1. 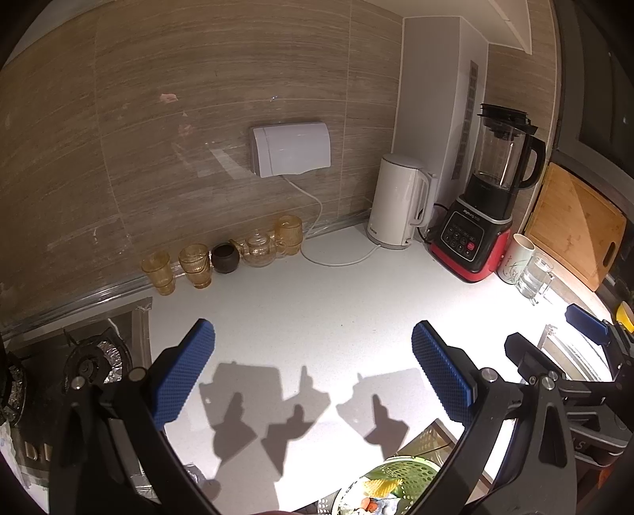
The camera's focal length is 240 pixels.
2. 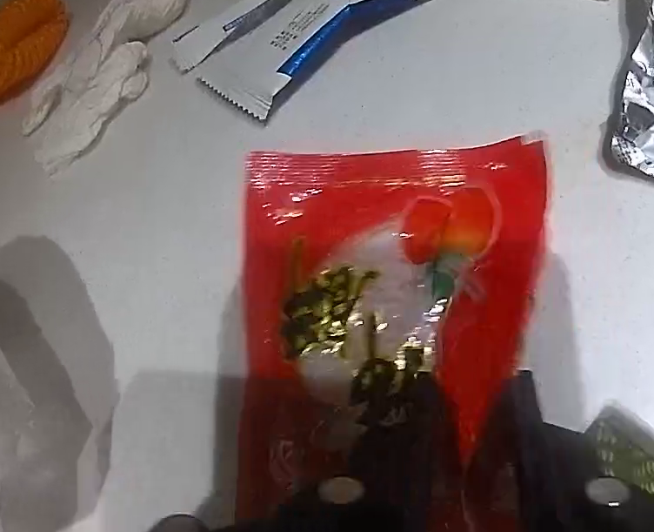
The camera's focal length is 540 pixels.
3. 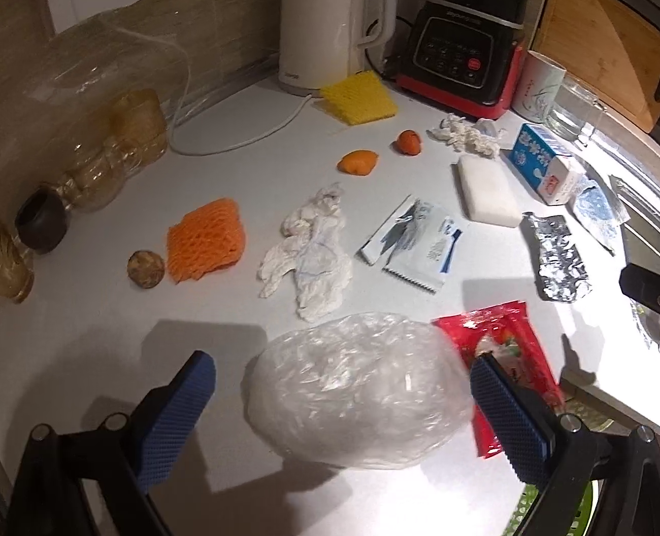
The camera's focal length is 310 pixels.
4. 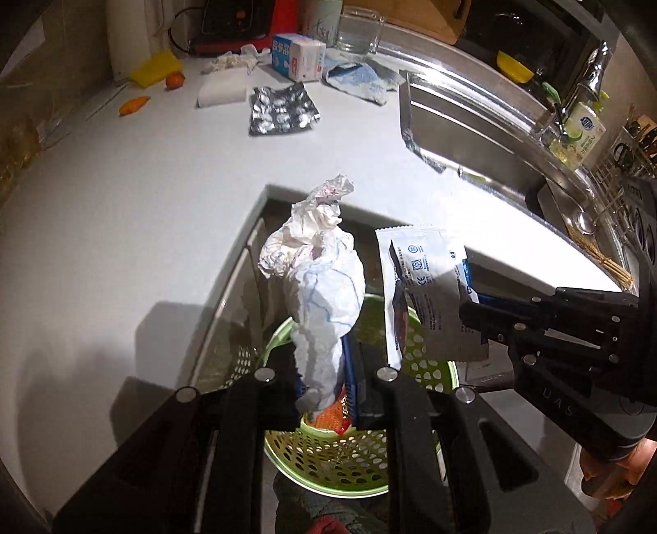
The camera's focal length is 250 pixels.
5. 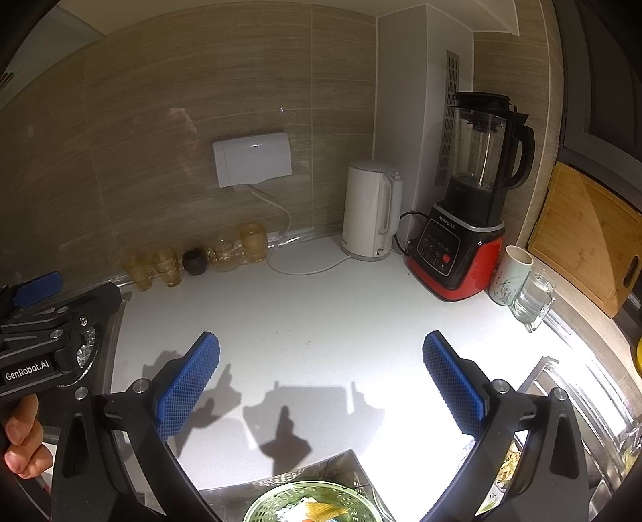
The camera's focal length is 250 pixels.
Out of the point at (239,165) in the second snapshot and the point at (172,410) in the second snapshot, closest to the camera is the point at (172,410) in the second snapshot.
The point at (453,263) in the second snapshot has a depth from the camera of 0.14 m.
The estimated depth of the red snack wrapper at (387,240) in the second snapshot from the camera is 0.14 m.
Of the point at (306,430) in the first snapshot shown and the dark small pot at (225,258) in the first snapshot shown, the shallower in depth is the point at (306,430) in the first snapshot shown.
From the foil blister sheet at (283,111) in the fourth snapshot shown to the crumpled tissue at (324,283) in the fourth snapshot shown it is 0.23 m.
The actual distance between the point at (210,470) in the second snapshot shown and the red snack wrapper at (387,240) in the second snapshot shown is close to 0.08 m.
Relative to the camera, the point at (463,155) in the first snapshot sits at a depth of 0.60 m.
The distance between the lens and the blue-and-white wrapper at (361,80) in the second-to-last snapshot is 0.30 m.
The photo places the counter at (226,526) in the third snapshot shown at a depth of 0.15 m.
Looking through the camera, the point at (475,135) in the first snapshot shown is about 0.57 m away.
